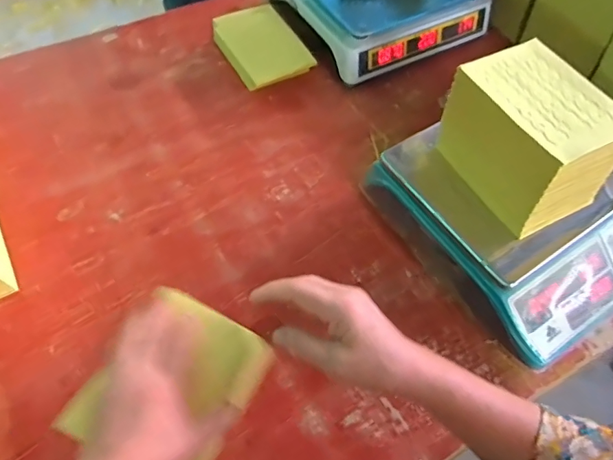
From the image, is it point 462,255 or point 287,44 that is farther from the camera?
point 287,44

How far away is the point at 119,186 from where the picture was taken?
64.2 centimetres

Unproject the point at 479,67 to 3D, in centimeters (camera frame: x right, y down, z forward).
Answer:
(19.0, -17.8, 49.2)

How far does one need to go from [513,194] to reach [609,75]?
0.358m

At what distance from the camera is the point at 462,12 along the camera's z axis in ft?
2.561

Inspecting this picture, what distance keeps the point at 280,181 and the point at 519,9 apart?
1.838ft

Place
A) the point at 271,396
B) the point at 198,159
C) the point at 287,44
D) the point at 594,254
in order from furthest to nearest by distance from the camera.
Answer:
the point at 287,44 > the point at 198,159 > the point at 594,254 > the point at 271,396

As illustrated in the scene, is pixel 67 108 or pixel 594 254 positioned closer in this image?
pixel 594 254

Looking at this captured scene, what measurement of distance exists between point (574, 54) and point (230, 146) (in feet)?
1.908

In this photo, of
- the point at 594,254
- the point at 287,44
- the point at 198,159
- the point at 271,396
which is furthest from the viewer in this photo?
the point at 287,44

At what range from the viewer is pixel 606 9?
658 mm

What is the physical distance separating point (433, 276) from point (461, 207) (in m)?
0.102

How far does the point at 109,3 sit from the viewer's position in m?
2.251

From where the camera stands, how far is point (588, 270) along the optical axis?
54.2 cm

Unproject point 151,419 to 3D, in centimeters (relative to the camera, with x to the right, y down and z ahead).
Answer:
(-12.6, 15.4, 34.8)

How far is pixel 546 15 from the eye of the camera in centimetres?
76.2

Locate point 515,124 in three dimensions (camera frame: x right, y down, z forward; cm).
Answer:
(21.5, -10.8, 46.0)

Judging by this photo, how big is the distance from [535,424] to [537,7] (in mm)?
718

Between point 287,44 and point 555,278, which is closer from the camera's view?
point 555,278

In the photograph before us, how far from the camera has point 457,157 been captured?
55.3 cm

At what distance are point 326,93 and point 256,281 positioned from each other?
0.378 metres

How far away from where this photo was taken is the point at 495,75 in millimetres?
490

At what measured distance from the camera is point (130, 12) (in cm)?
225.5
